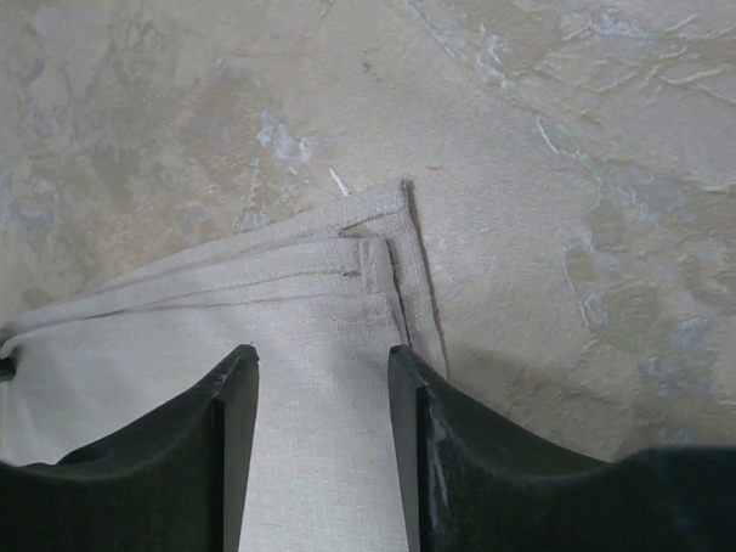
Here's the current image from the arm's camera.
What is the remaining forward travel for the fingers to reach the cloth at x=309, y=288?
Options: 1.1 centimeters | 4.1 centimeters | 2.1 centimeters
4.1 centimeters
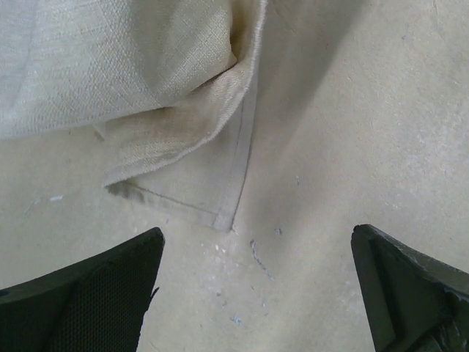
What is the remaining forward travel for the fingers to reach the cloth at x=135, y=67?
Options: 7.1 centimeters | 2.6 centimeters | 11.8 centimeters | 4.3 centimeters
4.3 centimeters
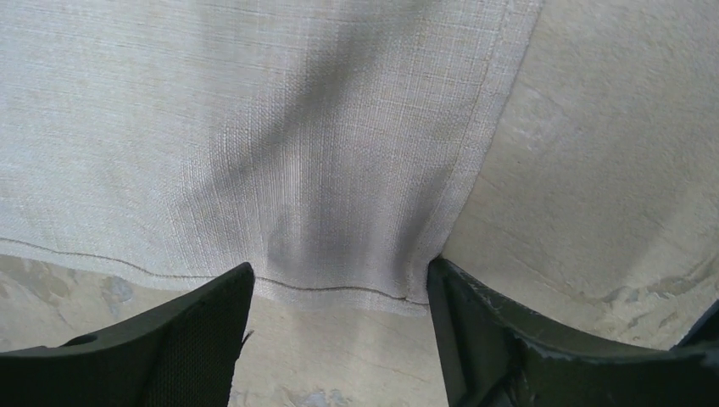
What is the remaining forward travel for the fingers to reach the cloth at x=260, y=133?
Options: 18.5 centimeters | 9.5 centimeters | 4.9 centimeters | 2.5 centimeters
2.5 centimeters
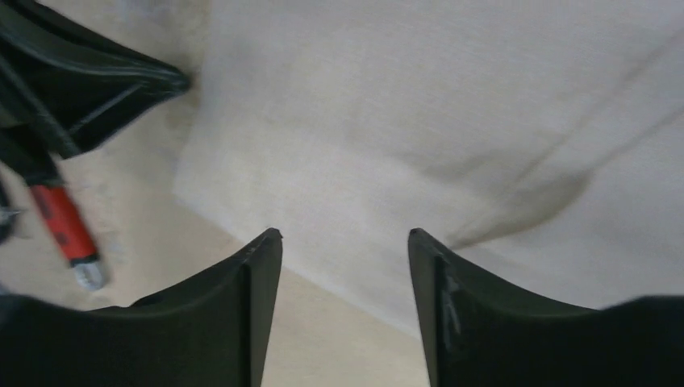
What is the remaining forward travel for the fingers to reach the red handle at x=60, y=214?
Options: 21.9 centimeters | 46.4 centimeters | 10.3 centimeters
10.3 centimeters
